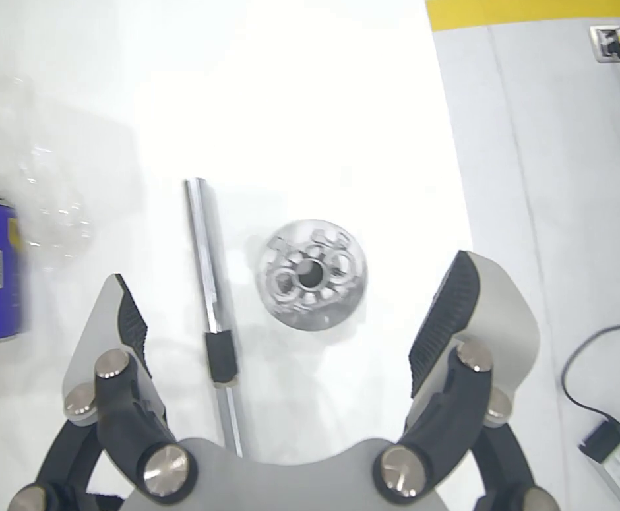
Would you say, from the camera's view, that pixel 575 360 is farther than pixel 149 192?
Yes

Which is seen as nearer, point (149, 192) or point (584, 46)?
point (149, 192)

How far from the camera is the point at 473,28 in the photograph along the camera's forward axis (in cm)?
83.3

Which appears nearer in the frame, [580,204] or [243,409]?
[243,409]

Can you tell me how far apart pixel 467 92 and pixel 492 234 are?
0.39 meters

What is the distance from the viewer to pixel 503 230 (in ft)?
2.69

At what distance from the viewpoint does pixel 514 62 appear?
2.738 ft

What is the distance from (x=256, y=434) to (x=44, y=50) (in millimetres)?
325

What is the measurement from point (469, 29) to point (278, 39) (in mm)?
899

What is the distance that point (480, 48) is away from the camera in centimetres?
83.3

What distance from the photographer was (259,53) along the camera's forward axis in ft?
0.72

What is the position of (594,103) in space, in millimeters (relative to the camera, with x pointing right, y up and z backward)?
(799, 421, -839)

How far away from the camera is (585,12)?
846 millimetres

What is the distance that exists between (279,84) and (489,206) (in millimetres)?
773

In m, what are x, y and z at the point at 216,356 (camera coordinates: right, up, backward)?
(-0.061, -0.068, -0.206)

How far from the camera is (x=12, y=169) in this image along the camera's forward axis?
0.22m

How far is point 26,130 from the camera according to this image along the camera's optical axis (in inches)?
8.52
